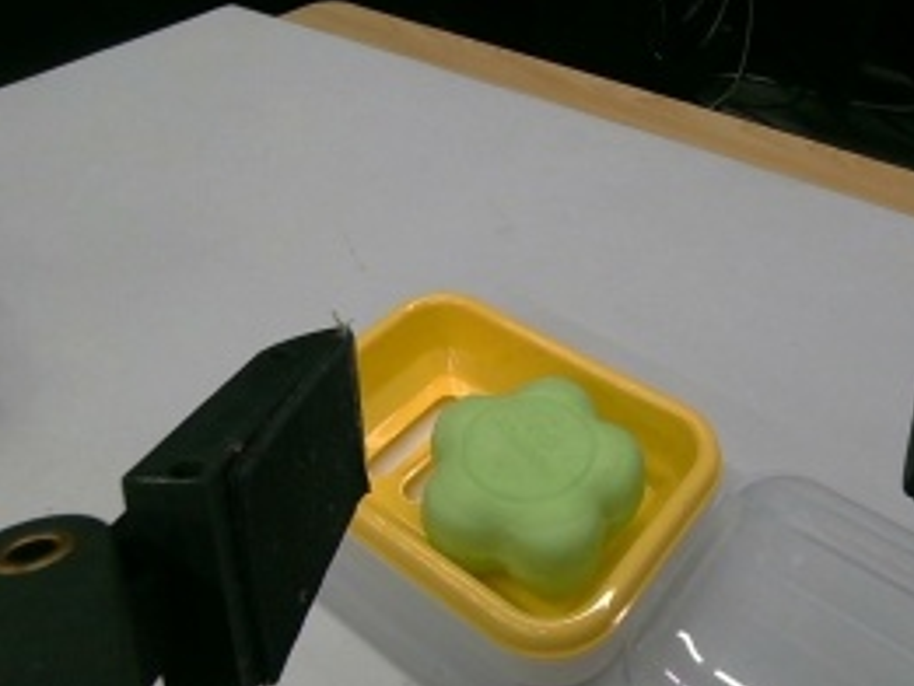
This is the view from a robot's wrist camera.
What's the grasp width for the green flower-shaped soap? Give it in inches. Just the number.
2.4
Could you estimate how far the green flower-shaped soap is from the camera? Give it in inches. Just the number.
8.1
